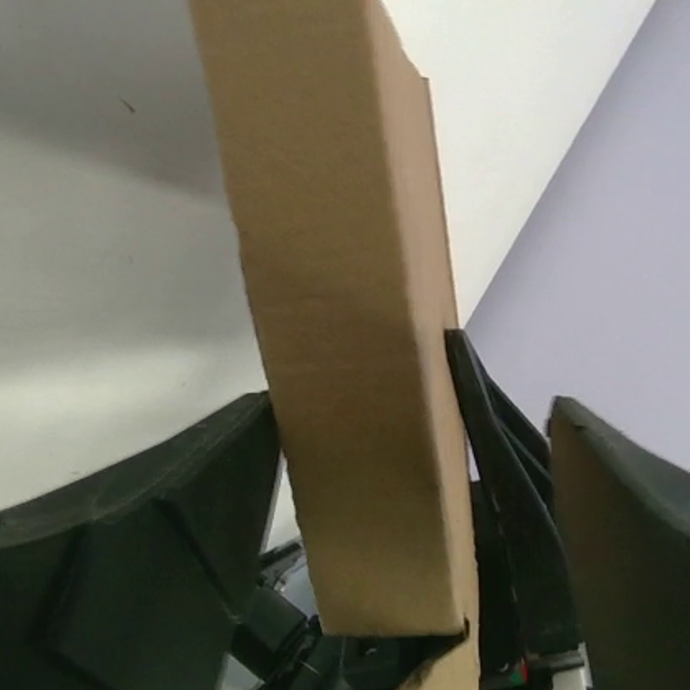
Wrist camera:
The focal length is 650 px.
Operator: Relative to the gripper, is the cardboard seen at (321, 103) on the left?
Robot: Yes
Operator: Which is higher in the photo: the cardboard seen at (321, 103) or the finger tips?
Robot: The cardboard seen at (321, 103)
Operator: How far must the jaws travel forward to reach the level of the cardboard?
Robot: Approximately 2.0 cm
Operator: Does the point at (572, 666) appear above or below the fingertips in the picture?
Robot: Below
